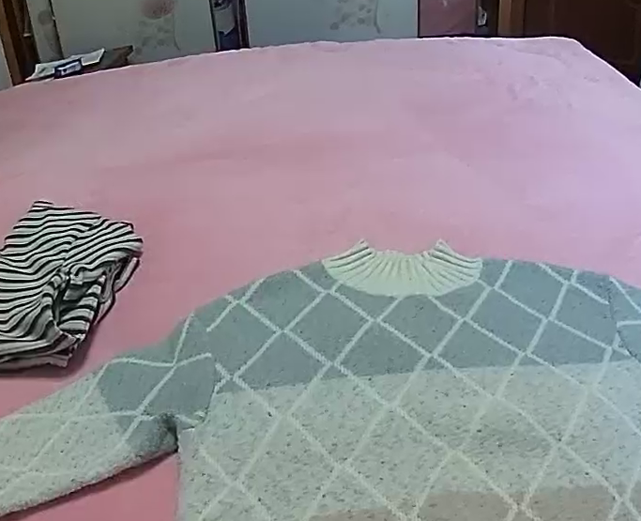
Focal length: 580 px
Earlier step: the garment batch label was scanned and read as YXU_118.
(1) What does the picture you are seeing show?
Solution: It shows a patterned knit sweater laid out on a pink bed-like surface beside a folded striped garment.
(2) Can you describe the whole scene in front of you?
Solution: A knit sweater with a pale diamond pattern is spread out on a pink surface that looks like a bed, with a black-and-white striped garment bunched or folded to its left. In the background there are light panels with a faint floral pattern, some dark wood, and a few small items at the upper left.
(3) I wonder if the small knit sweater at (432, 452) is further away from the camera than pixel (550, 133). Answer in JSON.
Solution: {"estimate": false}
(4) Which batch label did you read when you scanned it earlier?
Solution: The batch label I read was YXU_118.
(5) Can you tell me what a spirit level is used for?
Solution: A spirit level is used to check whether a surface is perfectly horizontal or vertical.
